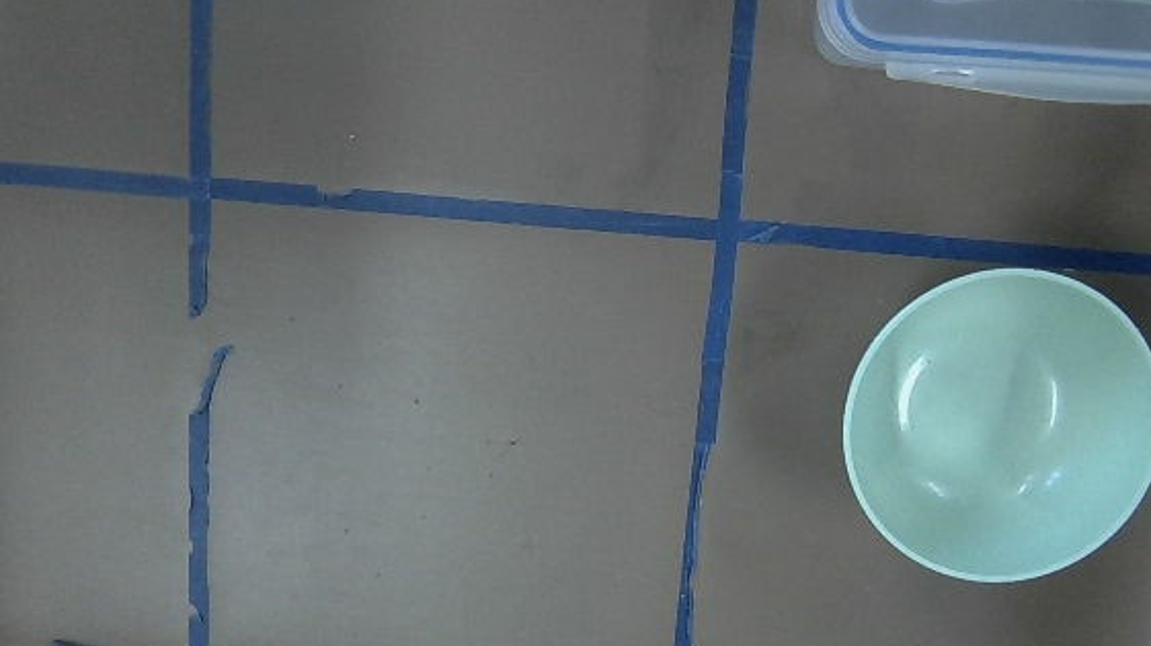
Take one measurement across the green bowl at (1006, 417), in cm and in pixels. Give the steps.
Physical span ~ 13.5 cm
Edge pixels: (1004, 269), (1004, 581)
Apparent span = 581 - 269 = 312 px
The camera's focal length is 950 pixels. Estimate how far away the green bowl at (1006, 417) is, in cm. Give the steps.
Depth = focal length * physical span / apparent span = 950 * 13.5 / 312 = 41.1 cm
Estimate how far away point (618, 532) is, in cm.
47.3
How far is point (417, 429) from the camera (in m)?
0.465
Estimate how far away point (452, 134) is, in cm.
43.9
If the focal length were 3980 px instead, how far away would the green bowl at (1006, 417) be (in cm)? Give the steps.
Depth = focal length * physical span / apparent span = 3980 * 13.5 / 312 = 172.2 cm
